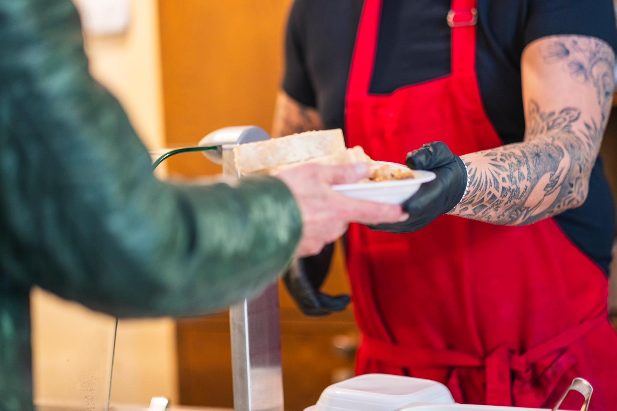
Q: how far is it the slice of bread at (x=287, y=150) to the black rubber glove at (x=434, y=189)
A: 0.7 feet
Q: Roughly how long would you say the slice of bread at (x=287, y=150) is?
A: 0.6 feet
Q: Planning a pinch grasp: is the black rubber glove at (x=434, y=189) narrower than the 0.1 feet finger gap? Write 1 for yes and 0 for no.
A: 0
Q: What's the depth to the slice of bread at (x=287, y=150)?
A: 4.2 feet
